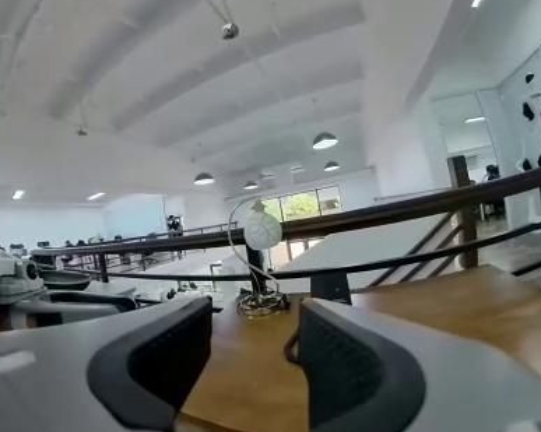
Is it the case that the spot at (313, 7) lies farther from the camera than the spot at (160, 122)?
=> No
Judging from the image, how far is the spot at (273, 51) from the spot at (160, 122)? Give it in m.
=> About 3.49 m
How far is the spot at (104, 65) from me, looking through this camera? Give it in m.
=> About 2.60 m
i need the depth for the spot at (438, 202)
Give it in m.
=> About 0.83 m
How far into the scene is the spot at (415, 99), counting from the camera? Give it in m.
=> About 2.69 m
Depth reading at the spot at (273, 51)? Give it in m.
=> About 3.43 m
